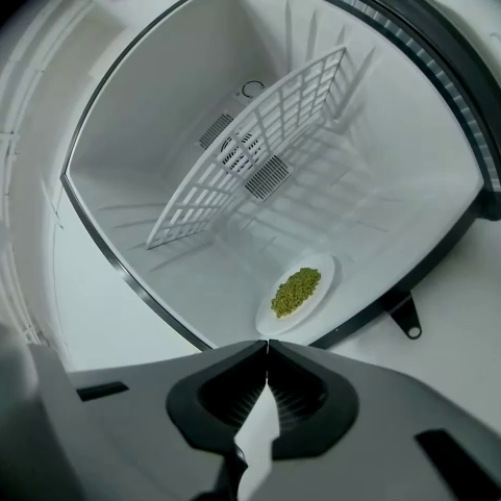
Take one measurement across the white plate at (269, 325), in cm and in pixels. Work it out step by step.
Real size ≈ 14.4 cm
Edges: (261, 333), (330, 256)
Apparent size = √((330 - 261)² + (333 - 256)²) = 103 px
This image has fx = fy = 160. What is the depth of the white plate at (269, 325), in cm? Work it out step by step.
Distance from the camera = focal length × real size / apparent size = 160 × 14.4 / 103 = 22.4 cm
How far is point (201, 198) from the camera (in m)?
0.206
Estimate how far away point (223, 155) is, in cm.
16.0
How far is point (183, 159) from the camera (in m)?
0.285
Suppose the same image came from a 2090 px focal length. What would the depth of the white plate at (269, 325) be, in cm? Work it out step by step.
Distance from the camera = focal length × real size / apparent size = 2090 × 14.4 / 103 = 292.2 cm
